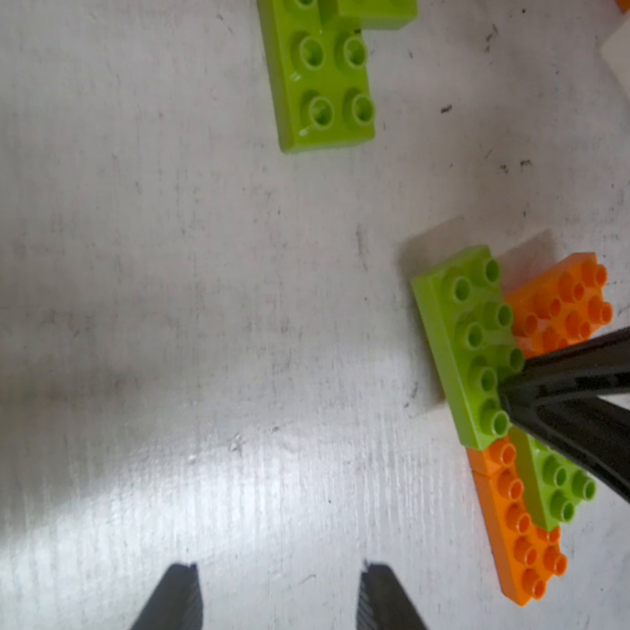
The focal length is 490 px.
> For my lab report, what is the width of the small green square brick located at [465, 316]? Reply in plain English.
I'd put it at 3.2 centimetres.
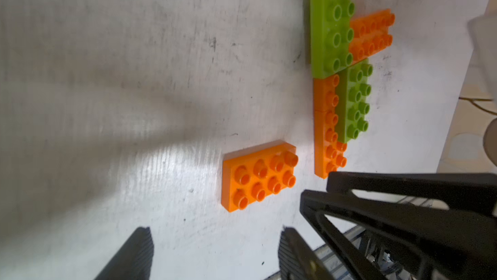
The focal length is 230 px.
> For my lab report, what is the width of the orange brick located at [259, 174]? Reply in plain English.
I'd put it at 3.3 centimetres.
